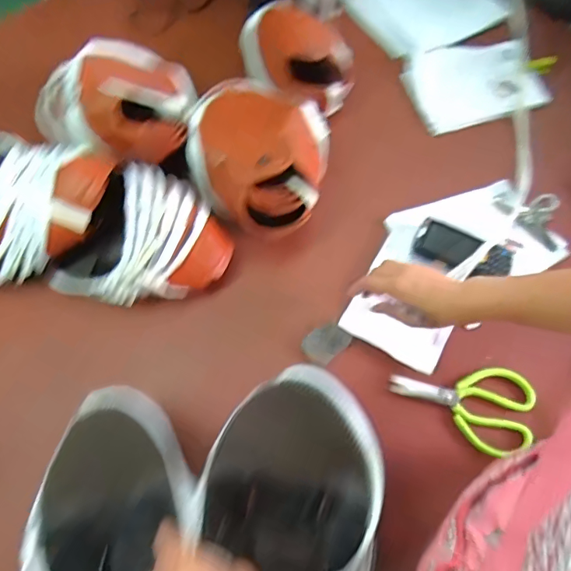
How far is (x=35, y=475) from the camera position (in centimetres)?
69.3

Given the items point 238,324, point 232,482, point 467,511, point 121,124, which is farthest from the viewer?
point 238,324

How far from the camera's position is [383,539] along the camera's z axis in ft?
1.93

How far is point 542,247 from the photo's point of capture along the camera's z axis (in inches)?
28.86

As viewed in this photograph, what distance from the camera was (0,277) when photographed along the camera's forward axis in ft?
2.17

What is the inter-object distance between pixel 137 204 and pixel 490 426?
22.99 inches

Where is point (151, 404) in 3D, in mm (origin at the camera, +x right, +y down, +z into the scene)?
(-158, 141, 538)

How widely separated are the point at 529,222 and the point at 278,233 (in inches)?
16.25

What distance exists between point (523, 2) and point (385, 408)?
0.85 meters

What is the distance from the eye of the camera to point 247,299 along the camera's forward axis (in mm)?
727

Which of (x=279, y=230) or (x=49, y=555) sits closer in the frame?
(x=49, y=555)

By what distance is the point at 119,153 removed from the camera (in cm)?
69.3

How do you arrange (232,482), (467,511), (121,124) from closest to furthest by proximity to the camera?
(467,511) → (232,482) → (121,124)

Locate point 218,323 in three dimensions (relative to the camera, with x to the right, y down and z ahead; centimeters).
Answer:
(-10.8, 6.1, 74.0)

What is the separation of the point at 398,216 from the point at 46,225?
0.53m

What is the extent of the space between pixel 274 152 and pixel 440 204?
11.35 inches

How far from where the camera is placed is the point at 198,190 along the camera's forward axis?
71.2 cm

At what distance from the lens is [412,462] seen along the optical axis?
62.4 centimetres

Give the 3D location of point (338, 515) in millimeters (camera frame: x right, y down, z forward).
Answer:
(60, 263, 528)

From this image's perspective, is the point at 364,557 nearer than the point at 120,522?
Yes

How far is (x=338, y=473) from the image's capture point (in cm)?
51.6

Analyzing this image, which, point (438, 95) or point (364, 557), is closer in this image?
point (364, 557)

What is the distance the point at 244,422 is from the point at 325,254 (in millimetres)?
362
